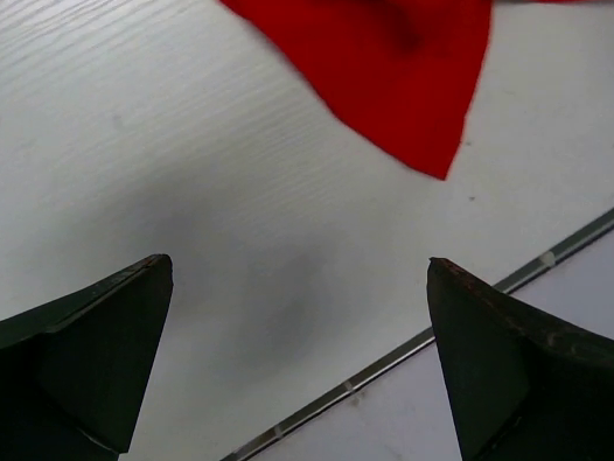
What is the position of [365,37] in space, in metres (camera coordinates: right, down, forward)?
(0.029, -0.093, 0.218)

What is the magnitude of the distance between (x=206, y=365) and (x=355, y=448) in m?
0.12

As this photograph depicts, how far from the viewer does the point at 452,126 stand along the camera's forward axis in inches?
9.88

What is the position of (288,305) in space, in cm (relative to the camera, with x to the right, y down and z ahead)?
(-1.0, 4.3, 26.6)

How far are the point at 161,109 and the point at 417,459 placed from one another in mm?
293

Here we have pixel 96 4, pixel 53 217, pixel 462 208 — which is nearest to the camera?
pixel 96 4

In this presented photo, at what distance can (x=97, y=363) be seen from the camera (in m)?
0.10

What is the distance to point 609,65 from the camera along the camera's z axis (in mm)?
271

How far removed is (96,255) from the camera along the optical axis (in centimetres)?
22.5

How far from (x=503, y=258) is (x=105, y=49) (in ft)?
0.85

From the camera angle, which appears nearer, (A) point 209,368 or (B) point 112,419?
(B) point 112,419

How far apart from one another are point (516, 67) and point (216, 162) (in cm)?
17.6

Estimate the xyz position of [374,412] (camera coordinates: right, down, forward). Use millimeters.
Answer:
(45, 121, 308)

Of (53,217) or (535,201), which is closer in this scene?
(53,217)

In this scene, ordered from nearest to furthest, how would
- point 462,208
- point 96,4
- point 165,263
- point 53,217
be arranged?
point 165,263 < point 96,4 < point 53,217 < point 462,208

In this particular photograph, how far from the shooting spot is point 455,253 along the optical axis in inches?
11.30

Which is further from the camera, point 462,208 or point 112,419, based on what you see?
point 462,208

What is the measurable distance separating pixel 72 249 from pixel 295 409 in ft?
0.54

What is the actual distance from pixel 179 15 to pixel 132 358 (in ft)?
0.49

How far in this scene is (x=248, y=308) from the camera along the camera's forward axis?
0.26 meters

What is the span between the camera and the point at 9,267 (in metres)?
0.22

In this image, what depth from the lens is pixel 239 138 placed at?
22.4 centimetres

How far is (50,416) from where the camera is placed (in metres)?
0.09
